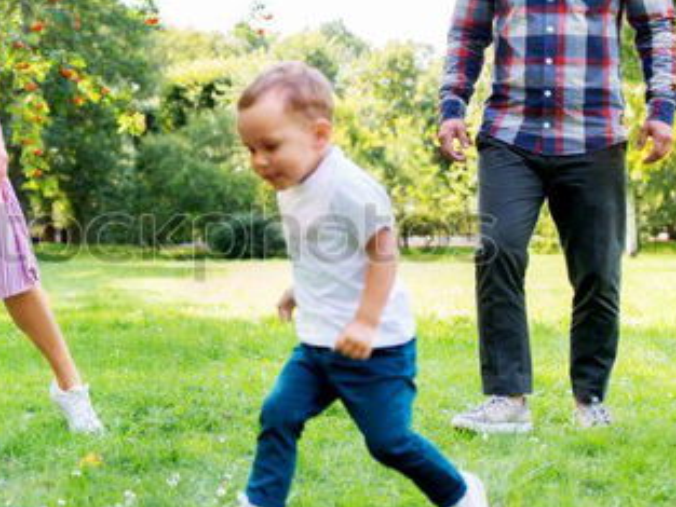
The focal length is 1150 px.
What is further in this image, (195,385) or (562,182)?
(195,385)

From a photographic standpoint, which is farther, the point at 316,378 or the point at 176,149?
the point at 176,149

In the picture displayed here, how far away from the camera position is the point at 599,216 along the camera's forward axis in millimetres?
4665

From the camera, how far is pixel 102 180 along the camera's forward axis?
105ft

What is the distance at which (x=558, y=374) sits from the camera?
6.12 m

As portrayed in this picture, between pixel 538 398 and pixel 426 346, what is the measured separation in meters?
2.00

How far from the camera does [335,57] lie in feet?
188

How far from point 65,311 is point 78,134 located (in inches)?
789

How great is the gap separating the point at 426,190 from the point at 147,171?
12.2m

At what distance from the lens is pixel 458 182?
133ft

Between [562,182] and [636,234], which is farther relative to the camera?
[636,234]

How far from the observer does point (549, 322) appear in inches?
362

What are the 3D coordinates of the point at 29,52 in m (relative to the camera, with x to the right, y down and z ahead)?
(-2.61, -1.71, 9.51)

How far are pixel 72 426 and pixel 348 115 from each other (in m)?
42.7

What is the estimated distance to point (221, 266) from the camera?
23824 millimetres

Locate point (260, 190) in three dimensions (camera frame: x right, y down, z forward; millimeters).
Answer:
(-2438, -1961, 36032)

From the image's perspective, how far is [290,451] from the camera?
290cm

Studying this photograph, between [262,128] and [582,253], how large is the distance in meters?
2.23

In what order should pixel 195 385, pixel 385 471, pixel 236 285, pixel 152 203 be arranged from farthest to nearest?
pixel 152 203 → pixel 236 285 → pixel 195 385 → pixel 385 471

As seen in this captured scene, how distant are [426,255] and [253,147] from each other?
96.9 ft

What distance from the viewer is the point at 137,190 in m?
33.5

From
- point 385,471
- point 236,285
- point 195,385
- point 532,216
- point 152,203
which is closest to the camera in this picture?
point 385,471

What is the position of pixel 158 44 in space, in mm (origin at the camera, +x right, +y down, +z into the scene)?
(-5709, -6707, 36366)
